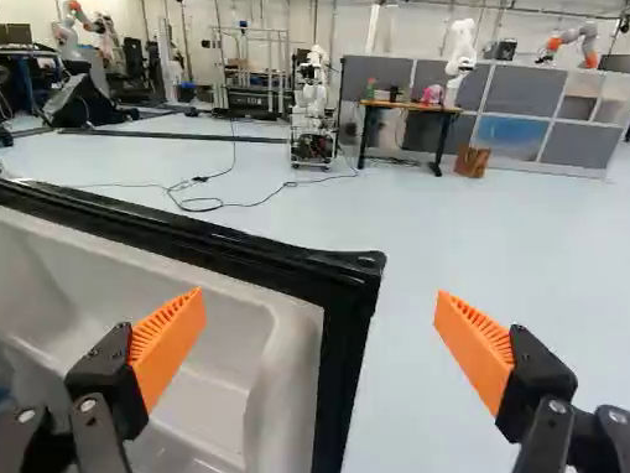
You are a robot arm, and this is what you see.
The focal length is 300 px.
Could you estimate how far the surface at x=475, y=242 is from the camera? About 200.3 cm.
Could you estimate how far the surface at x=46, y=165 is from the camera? About 293.7 cm.
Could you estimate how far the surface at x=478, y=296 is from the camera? About 149.6 cm.
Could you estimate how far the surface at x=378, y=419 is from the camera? About 91.3 cm.
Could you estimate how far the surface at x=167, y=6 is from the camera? About 727.2 cm.
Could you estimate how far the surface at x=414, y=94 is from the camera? About 337.9 cm.
